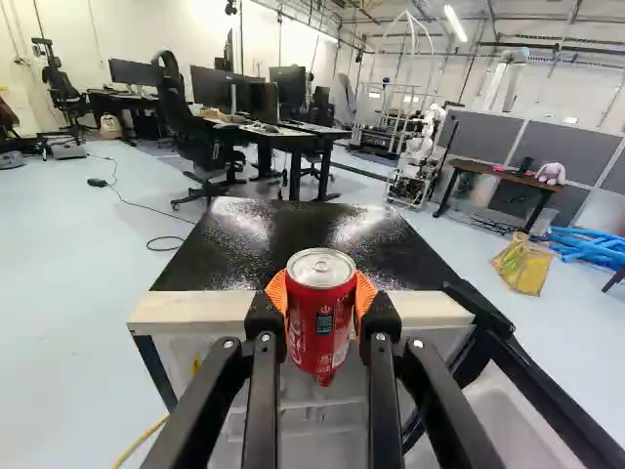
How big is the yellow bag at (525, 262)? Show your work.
Actual span ≈ 32.6 cm
Endpoints: (509, 286), (535, 249)
Span in pixels = √((535 − 509)² + (286 − 249)²) = 45 px
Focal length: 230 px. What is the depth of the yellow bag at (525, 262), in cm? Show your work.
Depth = focal length × actual span ÷ span in pixels = 230 × 32.6 ÷ 45 = 166.6 cm
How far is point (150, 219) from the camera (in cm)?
196.7
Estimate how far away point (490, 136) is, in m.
2.82
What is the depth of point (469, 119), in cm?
283.2
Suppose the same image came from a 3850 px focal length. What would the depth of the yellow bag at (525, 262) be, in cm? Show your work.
Depth = focal length × actual span ÷ span in pixels = 3850 × 32.6 ÷ 45 = 2789.1 cm
